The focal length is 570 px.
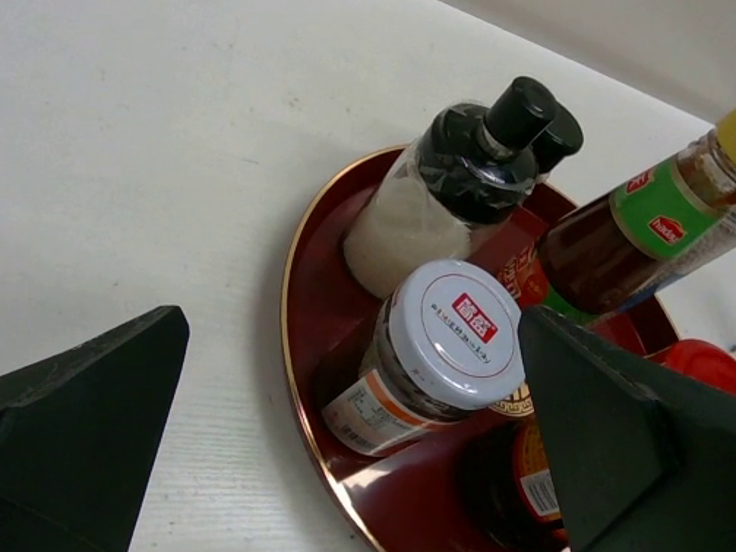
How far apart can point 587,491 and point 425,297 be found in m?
0.12

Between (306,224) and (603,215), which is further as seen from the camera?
(306,224)

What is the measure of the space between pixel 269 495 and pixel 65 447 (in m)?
0.18

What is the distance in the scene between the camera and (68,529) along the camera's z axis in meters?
0.10

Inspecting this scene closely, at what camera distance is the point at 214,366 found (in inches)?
10.86

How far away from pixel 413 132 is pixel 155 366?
0.34 meters

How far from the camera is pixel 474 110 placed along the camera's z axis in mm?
270

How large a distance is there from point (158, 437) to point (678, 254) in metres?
0.23

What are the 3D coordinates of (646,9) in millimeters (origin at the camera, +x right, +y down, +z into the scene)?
(304, -291, 608)

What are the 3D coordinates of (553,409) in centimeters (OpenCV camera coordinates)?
(4.0, 2.9, 12.4)

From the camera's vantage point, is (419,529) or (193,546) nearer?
(193,546)

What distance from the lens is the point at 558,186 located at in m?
0.48

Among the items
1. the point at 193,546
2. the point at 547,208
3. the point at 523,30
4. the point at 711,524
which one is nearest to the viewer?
the point at 711,524

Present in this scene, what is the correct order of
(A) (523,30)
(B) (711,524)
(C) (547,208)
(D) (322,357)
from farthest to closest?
(A) (523,30) → (C) (547,208) → (D) (322,357) → (B) (711,524)

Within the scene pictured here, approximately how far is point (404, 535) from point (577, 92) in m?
0.49

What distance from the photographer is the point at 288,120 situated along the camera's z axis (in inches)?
14.93

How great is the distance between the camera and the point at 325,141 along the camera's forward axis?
38.5 centimetres

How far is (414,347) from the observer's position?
0.21 metres

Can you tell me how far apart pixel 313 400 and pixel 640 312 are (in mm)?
273

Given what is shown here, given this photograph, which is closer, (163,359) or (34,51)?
(163,359)

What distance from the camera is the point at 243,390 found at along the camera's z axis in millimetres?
277

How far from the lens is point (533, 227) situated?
1.428 ft

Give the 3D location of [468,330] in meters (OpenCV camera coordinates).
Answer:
(0.040, 0.021, 0.227)
